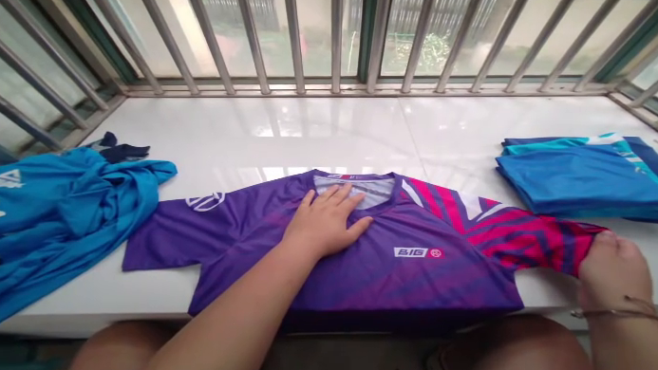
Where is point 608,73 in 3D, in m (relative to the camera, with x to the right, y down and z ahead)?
(0.832, -0.440, 0.810)

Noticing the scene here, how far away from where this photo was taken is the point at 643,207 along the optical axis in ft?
1.579

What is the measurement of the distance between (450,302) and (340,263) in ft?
0.556

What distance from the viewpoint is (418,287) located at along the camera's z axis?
18.20 inches

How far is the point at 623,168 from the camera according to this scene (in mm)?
512

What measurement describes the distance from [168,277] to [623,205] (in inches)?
29.07

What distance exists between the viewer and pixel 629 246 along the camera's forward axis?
40.7cm

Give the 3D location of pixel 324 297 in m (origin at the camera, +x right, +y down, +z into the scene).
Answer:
(-0.006, 0.210, 0.456)

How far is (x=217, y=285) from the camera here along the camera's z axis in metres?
0.470

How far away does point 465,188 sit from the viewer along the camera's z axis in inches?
23.20

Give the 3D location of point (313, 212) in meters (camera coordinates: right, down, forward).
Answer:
(-0.026, 0.057, 0.507)

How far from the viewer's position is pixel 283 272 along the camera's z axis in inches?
15.02

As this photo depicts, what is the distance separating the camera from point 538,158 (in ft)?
1.817

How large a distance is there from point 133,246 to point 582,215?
760mm

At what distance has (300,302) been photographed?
0.455m
